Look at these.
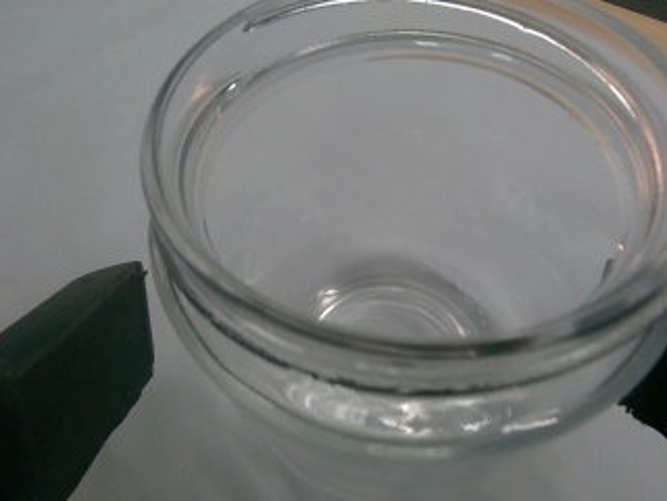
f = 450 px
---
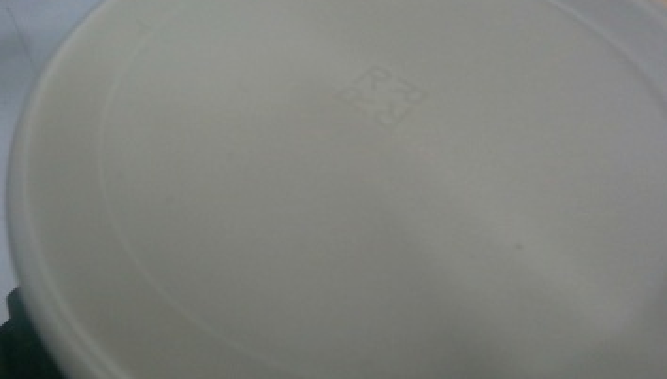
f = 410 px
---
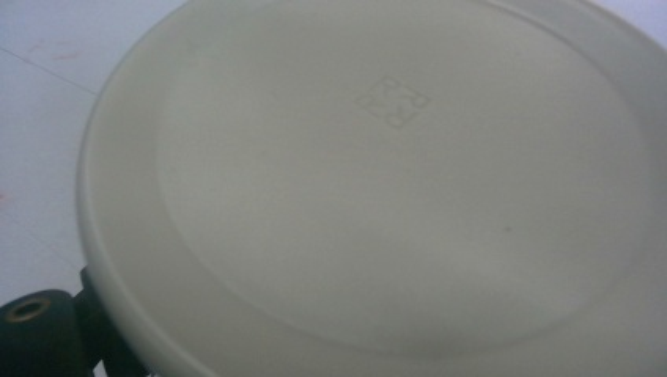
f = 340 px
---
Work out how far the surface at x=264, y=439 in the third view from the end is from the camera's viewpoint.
Approximately 13.0cm.
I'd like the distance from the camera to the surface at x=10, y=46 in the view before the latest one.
Somewhere near 29.8cm.
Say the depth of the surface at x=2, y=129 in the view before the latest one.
24.7cm.
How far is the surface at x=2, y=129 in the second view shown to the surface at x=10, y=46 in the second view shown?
approx 9.5cm
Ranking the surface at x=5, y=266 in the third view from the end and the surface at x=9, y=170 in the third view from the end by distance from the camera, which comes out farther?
My answer is the surface at x=9, y=170 in the third view from the end.
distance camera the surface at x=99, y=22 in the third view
The surface at x=99, y=22 in the third view sits about 30.6cm away.
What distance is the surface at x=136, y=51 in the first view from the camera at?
Somewhere near 26.1cm.
